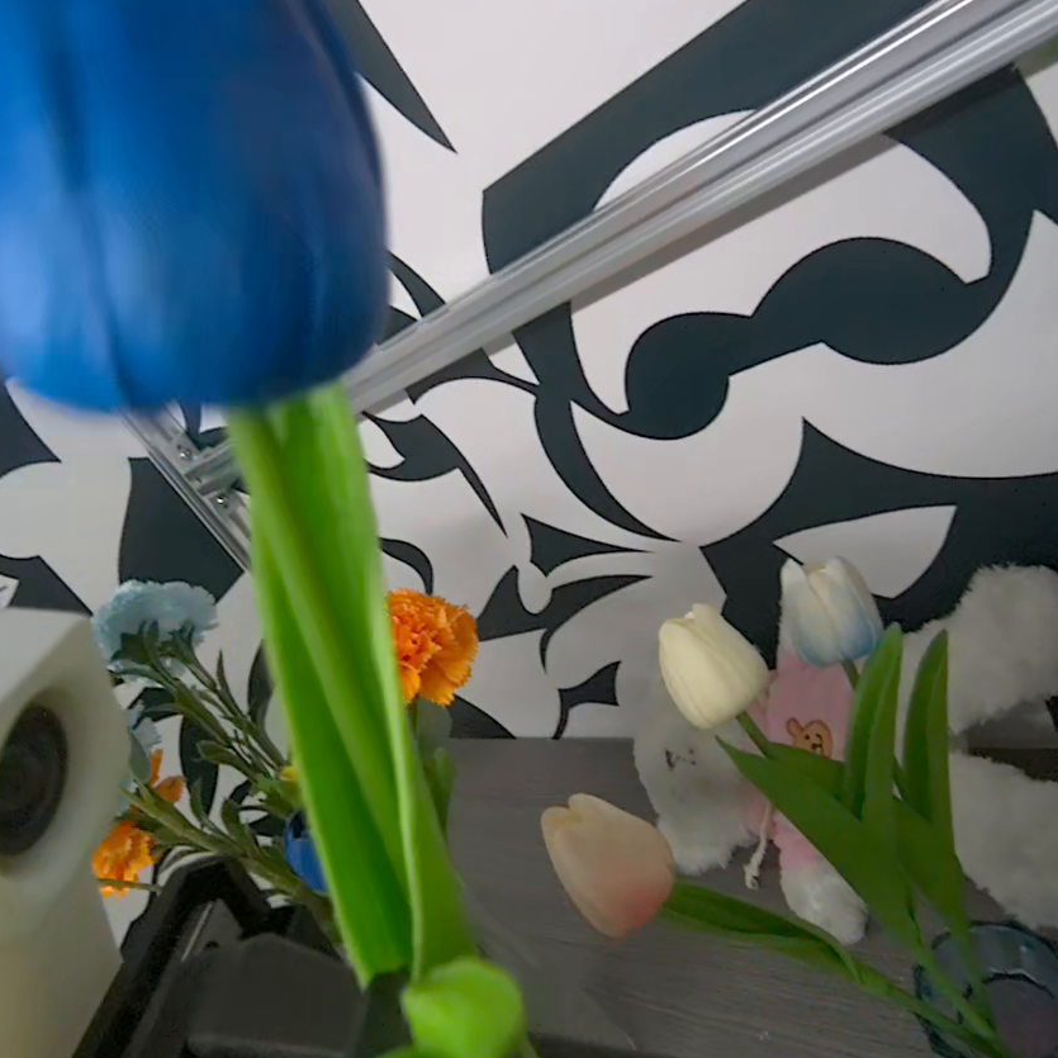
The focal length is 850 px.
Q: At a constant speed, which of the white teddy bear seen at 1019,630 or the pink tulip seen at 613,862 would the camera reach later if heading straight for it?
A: The white teddy bear
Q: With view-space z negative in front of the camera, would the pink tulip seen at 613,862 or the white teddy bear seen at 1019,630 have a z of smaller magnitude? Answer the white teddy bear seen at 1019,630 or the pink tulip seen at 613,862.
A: The pink tulip
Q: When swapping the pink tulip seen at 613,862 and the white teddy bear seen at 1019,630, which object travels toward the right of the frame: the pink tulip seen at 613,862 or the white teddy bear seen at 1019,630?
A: The pink tulip
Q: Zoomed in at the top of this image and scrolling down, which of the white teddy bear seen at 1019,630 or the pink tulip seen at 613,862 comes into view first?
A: The white teddy bear
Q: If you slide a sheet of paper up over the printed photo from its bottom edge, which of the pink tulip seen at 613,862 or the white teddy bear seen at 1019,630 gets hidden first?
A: The pink tulip
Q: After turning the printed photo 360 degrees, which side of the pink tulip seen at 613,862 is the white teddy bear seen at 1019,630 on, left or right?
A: Right
